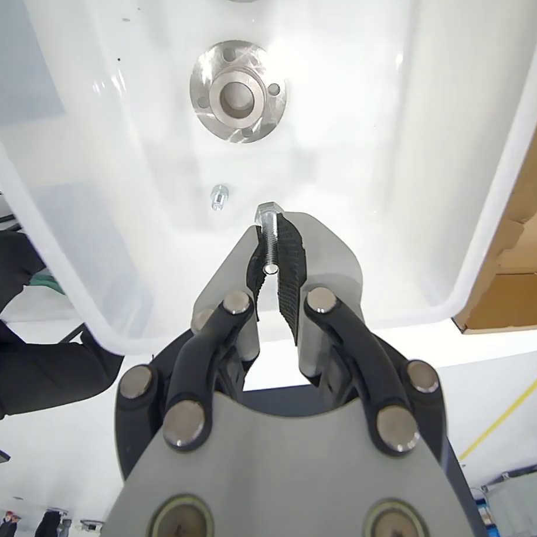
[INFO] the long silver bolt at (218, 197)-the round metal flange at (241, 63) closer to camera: the round metal flange
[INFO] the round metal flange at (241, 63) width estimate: 2.1 inches
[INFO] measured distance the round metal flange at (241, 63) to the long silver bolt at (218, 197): 3.4 inches
